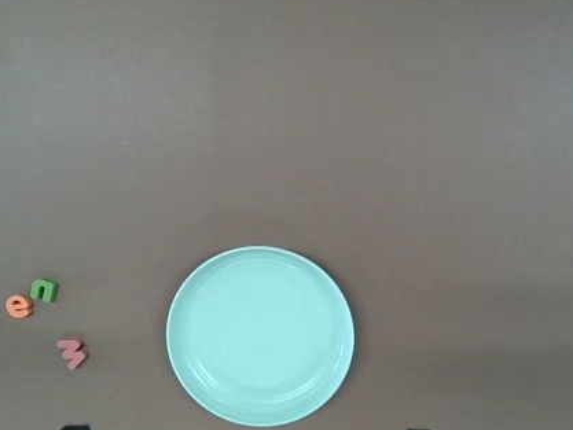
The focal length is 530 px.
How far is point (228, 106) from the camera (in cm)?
54.9
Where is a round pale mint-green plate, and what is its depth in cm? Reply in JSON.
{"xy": [261, 327], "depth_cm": 57.9}
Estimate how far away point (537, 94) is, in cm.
53.1
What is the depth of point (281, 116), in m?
0.548
